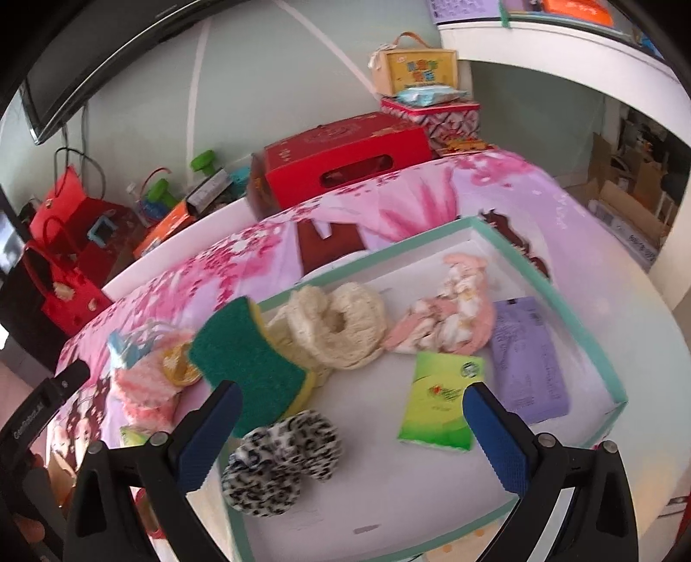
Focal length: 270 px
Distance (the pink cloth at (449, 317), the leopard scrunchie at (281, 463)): 14.9cm
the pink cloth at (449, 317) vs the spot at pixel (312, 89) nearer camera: the pink cloth at (449, 317)
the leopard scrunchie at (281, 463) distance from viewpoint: 13.8cm
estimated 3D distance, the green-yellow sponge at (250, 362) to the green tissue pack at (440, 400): 13.2cm
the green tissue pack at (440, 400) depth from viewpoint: 15.5cm
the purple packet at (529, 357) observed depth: 15.7cm
